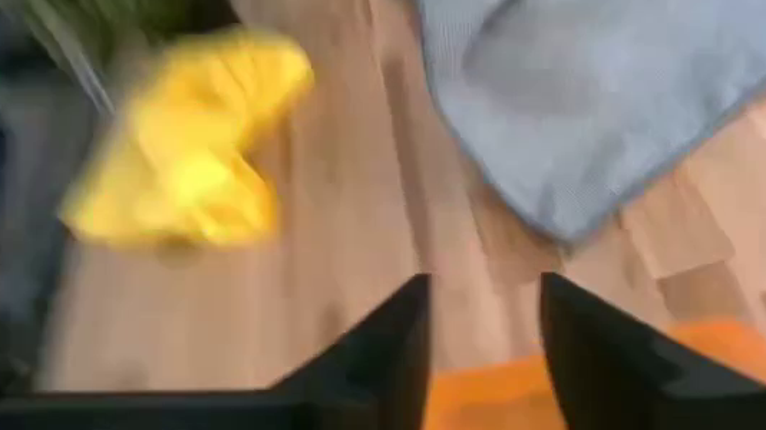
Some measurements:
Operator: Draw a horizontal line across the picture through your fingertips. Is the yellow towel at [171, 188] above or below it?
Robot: Above.
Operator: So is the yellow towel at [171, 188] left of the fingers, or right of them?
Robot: Left.
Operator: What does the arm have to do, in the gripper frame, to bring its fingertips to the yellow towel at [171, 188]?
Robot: Left 22.3 cm / down 5.2 cm / forward 24.8 cm.
